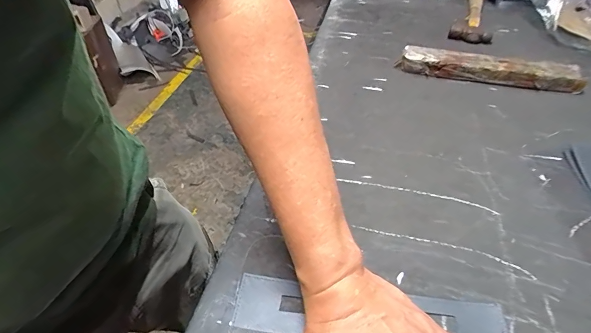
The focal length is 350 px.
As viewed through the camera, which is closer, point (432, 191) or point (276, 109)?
point (276, 109)

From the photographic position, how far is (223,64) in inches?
9.83

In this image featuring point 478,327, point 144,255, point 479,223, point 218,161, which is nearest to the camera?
point 478,327

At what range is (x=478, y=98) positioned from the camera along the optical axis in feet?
1.755

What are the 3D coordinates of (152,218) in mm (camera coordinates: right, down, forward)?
(-190, 68, 463)

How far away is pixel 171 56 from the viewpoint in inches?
94.60

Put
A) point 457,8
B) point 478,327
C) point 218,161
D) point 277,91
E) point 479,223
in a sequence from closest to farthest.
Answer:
point 277,91, point 478,327, point 479,223, point 457,8, point 218,161

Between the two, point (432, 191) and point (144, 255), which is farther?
point (144, 255)

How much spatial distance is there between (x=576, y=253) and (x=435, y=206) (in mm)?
133

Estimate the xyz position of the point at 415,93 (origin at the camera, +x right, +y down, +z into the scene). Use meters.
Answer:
(0.188, -0.115, 0.548)

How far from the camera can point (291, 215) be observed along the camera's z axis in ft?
0.837

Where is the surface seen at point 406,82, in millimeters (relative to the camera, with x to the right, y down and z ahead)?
(179, -137, 565)

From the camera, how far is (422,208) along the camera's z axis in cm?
37.2

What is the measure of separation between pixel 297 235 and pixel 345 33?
1.761 ft

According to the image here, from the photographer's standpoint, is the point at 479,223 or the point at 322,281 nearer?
the point at 322,281

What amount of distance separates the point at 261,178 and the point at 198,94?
1914mm

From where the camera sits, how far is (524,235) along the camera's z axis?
0.349 metres

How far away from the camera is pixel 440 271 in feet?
1.046

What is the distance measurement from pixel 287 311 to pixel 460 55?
18.76 inches

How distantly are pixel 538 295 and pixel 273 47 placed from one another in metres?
0.304

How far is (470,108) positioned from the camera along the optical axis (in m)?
0.518

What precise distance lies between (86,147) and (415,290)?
0.293 m

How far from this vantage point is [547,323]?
0.288 meters
